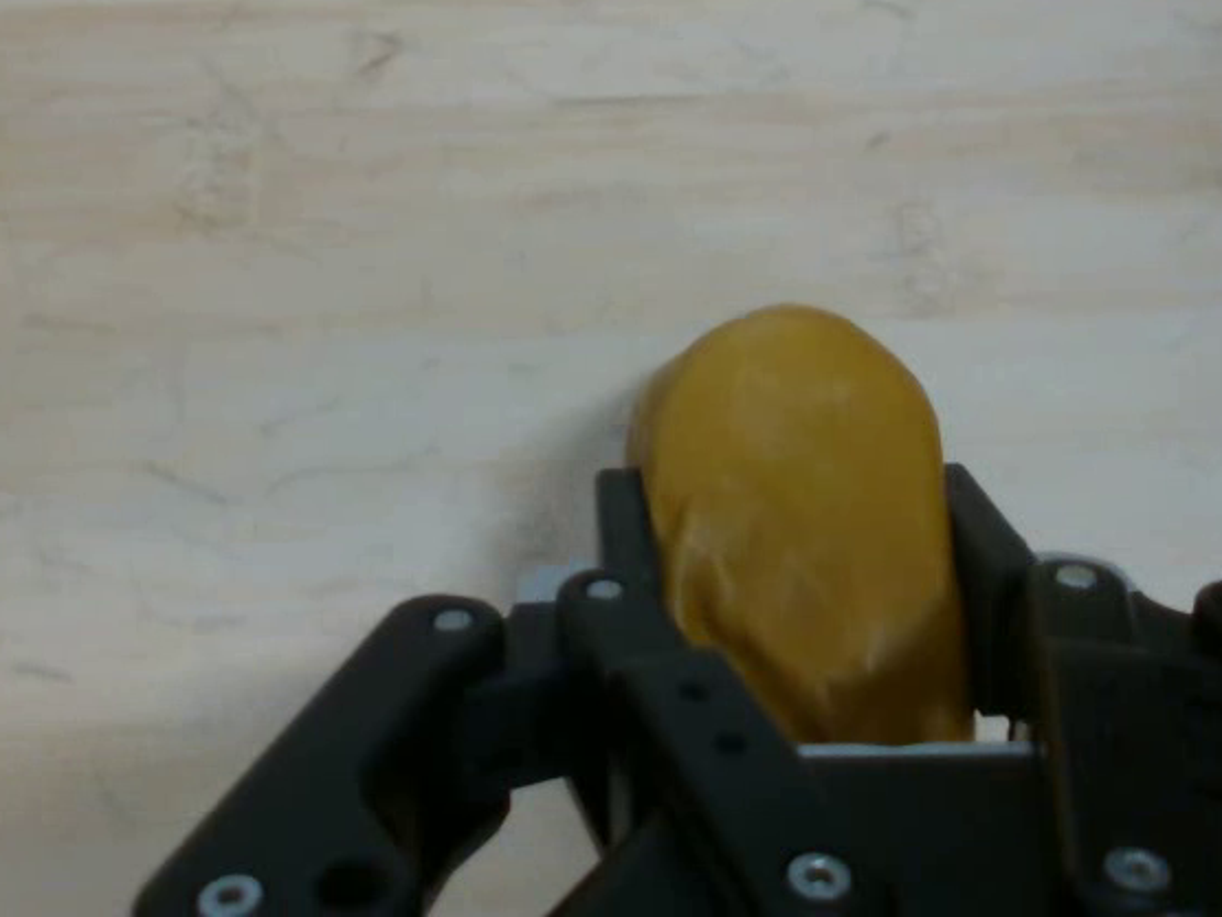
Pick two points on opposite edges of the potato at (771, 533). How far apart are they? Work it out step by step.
True span: about 3.8 cm
Edge pixels: (658, 547), (948, 513)
Span in the image = sqrt((948 - 658)^2 + (547 - 513)^2) = 292 px
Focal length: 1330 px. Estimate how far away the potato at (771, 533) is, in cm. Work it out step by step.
Distance = focal length * true span / span in the image = 1330 * 3.8 / 292 = 17.3 cm
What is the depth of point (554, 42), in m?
0.241
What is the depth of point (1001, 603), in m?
0.155
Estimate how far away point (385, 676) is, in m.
0.131
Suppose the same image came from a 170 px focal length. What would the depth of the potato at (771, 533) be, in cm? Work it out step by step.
Distance = focal length * true span / span in the image = 170 * 3.8 / 292 = 2.2 cm
